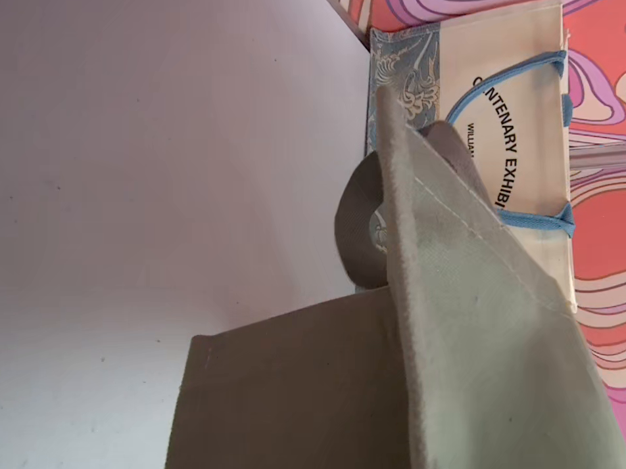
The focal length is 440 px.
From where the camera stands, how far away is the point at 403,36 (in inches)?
22.72

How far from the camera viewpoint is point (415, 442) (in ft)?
0.28

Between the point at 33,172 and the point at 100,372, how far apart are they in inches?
4.53

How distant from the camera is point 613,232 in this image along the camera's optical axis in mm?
724

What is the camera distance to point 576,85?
0.62 m

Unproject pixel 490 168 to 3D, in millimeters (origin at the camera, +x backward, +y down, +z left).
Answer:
(-481, -72, -206)

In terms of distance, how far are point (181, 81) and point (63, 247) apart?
5.45 inches

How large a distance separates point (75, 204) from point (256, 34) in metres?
0.21

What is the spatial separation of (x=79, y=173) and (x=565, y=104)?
45.1 cm

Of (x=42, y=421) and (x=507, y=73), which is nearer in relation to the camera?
(x=42, y=421)

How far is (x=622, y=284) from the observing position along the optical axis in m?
0.69

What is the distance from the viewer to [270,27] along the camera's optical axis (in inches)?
17.27

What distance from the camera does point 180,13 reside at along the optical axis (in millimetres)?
364

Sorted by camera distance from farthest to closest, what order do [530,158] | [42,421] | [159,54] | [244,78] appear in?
[530,158] > [244,78] > [159,54] > [42,421]

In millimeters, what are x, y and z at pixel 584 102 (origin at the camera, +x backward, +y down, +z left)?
(-653, -207, -446)

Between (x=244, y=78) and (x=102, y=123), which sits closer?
(x=102, y=123)

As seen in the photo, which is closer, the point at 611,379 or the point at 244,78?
the point at 244,78

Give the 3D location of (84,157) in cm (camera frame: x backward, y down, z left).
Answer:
(-30.7, -4.2, 13.0)

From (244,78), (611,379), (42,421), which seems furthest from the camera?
(611,379)

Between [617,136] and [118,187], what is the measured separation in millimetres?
802

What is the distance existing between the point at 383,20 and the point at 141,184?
39.9 cm

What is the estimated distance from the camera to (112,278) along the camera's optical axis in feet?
1.03

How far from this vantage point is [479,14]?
0.52m
